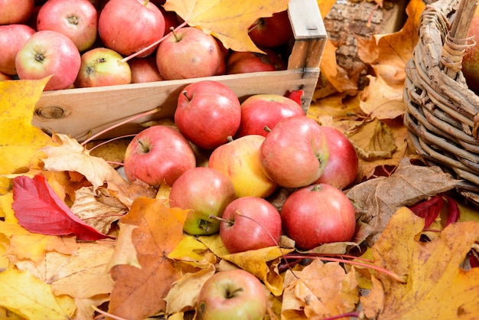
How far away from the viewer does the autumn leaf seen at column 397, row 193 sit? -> ~69.7 cm.
